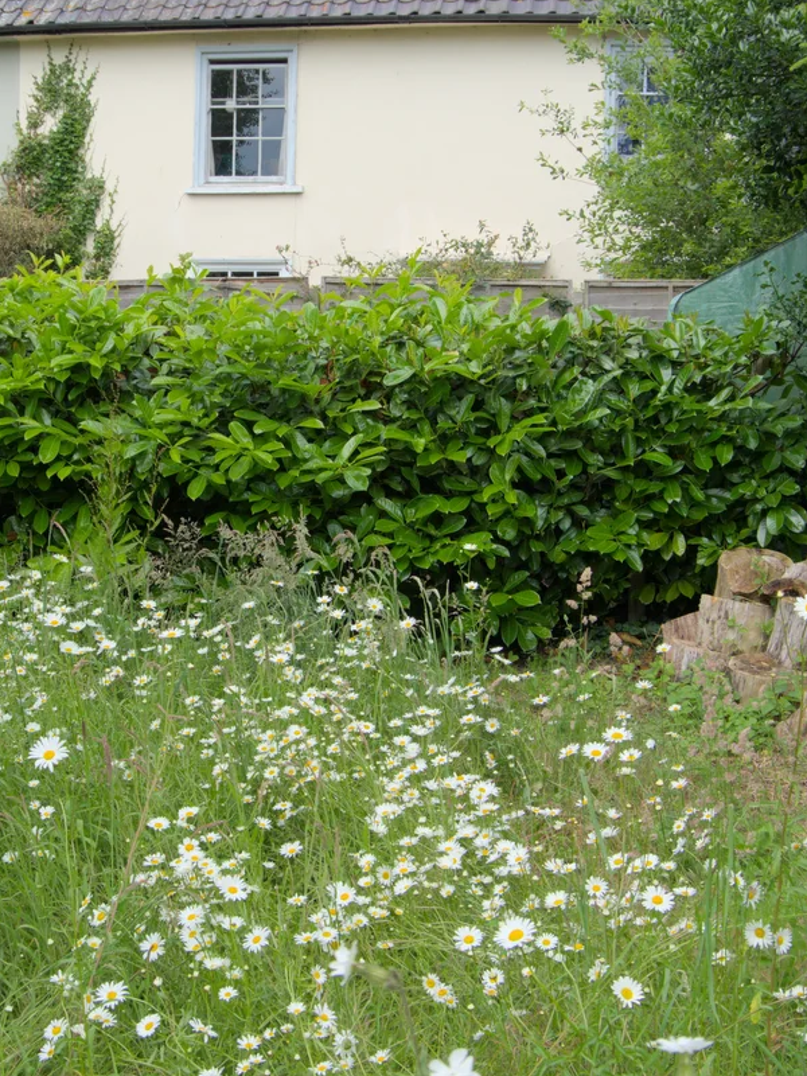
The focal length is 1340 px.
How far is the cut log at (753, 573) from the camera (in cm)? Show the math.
Edge pixels: (716, 565), (791, 565)
True size ≈ 27.3 cm
Size in the image = 791 − 716 = 75 px
Depth = focal length × true size ÷ size in the image = 1340 × 27.3 ÷ 75 = 487.8 cm
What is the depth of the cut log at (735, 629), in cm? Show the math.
Edge pixels: (697, 623), (773, 623)
True size ≈ 27.0 cm
Size in the image = 773 − 697 = 76 px
Depth = focal length × true size ÷ size in the image = 1340 × 27.0 ÷ 76 = 476.1 cm
